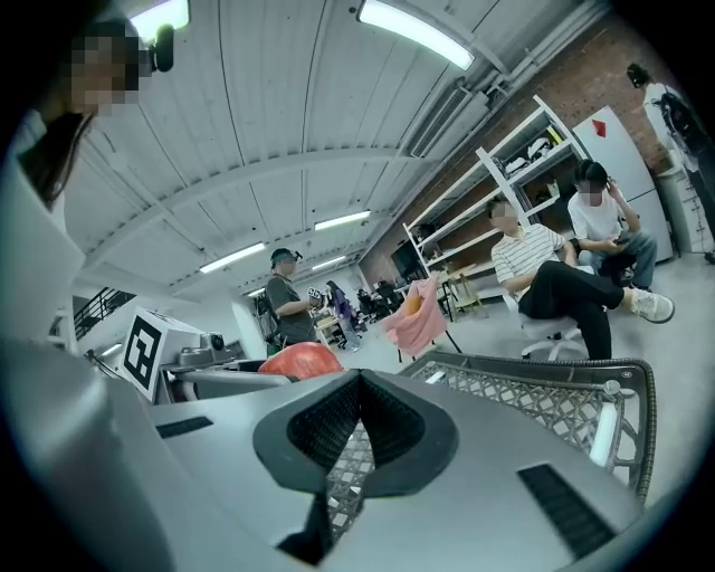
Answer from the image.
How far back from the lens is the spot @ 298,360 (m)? The depth at the spot @ 298,360 is 0.1 m.
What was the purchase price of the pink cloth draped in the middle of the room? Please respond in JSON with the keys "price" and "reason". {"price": null, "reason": "The price cannot be determined from the photo."}
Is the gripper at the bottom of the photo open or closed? It appears to be closed, with the tips together.
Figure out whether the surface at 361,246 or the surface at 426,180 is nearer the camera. In the comparison between the surface at 426,180 and the surface at 361,246, the closer to the camera is the surface at 426,180.
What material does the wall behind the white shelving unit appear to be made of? Reddish-brown brick.
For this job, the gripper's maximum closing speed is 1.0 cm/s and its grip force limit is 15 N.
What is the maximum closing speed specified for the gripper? 1.0 cm/s
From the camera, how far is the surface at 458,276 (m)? Seen from the camera, the surface at 458,276 lies at a depth of 2.4 m.
